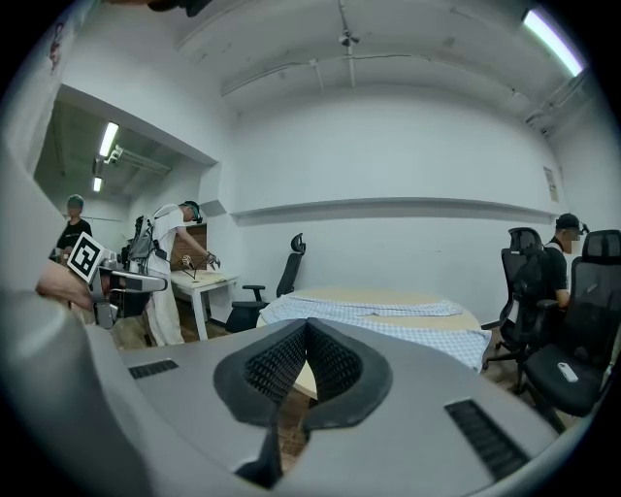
Can you tell how far the spot at [390, 145] is from the camera, in meters?
Approximately 1.20 m.
What's the camera depth reading for the spot at [377, 235], in meters?
Approximately 1.35 m.
Please report the distance between the lens and the spot at [361, 231]. In meters, please.
Approximately 1.40 m.
How far do you reckon the spot at [377, 235] is from the spot at [390, 145], in meters?
Approximately 0.93 m.
From this vantage point, how far off is the spot at [376, 126], in meters?
Approximately 1.23 m.
What's the range from the camera to the spot at [324, 250], in meters?
Approximately 1.48 m.
Is it more than 2 m from the camera to the spot at [385, 169]? (Y/N)
N.
